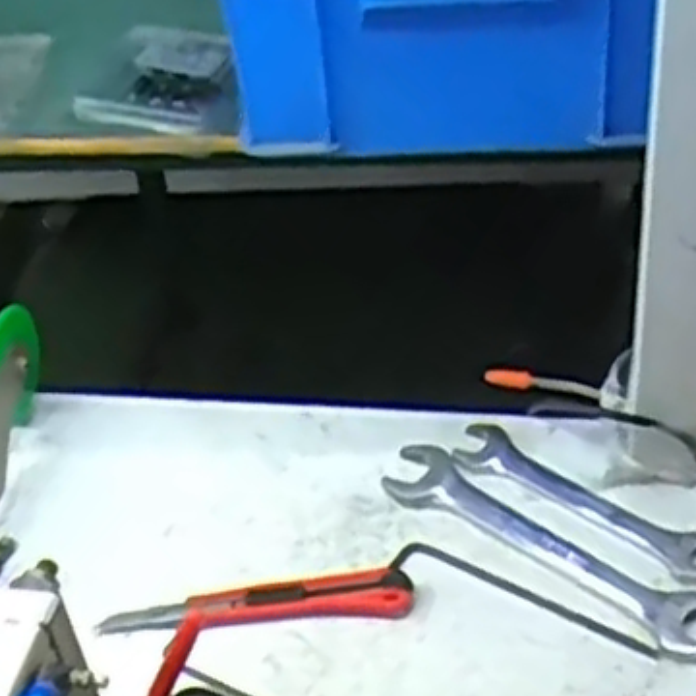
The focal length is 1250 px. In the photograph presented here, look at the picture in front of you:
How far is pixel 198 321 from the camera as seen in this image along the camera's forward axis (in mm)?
1790

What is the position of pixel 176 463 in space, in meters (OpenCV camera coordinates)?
(-0.098, 0.066, 0.714)

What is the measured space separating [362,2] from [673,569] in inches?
12.71

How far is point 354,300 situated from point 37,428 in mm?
960

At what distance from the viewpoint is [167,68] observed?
766mm

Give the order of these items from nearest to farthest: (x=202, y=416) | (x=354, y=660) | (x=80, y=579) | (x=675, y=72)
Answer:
(x=675, y=72), (x=354, y=660), (x=80, y=579), (x=202, y=416)

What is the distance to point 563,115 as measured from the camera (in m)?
0.656

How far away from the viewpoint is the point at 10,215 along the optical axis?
2031 mm

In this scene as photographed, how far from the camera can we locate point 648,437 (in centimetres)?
65.4

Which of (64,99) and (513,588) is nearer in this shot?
(513,588)

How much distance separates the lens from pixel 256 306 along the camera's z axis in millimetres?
1739

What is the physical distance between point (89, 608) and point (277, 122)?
0.905ft

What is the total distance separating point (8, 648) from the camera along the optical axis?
493mm

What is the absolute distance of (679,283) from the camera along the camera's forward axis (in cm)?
59.3

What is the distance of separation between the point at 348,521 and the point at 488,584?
8.6 cm

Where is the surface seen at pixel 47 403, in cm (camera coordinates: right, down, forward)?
(-18.2, 3.4, 75.8)

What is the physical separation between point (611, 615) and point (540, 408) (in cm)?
14.0

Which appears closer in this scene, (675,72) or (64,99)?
(675,72)

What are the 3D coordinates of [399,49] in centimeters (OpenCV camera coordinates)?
(2.7, -15.4, 64.7)

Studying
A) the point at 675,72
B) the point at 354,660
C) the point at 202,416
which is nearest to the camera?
the point at 675,72

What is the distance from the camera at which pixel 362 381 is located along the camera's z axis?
5.762 ft

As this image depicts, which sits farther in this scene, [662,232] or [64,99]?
[64,99]

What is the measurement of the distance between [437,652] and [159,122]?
333 mm
